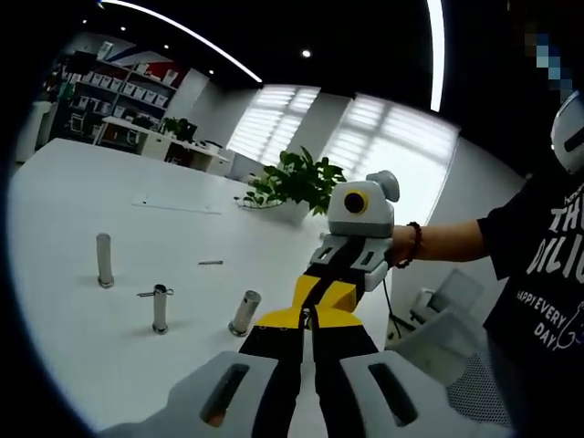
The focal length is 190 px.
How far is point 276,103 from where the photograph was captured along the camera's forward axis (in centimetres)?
360.9

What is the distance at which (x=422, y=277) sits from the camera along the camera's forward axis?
2026mm

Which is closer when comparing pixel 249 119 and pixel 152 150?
pixel 152 150

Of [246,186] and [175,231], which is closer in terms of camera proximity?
[175,231]

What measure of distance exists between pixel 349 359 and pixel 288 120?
3.864 metres

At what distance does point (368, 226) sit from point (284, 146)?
341.9cm

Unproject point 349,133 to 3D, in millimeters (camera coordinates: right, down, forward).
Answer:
(712, -1371, 2715)

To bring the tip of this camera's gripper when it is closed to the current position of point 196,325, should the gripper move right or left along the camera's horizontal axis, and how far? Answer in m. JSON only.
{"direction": "left", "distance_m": 0.132}

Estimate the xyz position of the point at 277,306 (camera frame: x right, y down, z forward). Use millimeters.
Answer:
(-44, 142, 303)

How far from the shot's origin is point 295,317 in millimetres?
92

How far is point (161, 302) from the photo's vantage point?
0.431ft

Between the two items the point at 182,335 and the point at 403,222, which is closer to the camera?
the point at 182,335

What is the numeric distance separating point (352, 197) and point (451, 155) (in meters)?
2.839

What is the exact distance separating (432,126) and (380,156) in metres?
1.011

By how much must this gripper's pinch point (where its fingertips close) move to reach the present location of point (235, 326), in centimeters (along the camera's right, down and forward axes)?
(-8.8, 7.0, 8.8)

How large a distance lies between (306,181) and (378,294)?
0.552 m

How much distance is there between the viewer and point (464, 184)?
1911mm

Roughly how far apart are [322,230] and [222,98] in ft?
19.150

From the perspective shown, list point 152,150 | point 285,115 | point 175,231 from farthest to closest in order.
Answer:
point 285,115 → point 152,150 → point 175,231

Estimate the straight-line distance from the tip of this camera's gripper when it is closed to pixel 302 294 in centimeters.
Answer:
3.4

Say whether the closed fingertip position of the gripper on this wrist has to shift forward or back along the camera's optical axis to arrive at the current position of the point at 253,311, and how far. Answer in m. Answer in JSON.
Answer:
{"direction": "forward", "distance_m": 0.087}

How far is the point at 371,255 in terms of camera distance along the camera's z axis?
18.4cm

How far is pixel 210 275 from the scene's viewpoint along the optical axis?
286 millimetres

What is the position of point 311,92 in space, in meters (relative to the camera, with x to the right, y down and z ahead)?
(0.151, -2.551, 3.189)

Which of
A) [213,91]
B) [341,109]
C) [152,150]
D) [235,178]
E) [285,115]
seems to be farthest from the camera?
[213,91]

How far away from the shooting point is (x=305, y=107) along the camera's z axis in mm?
3217

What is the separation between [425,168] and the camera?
2.182 meters
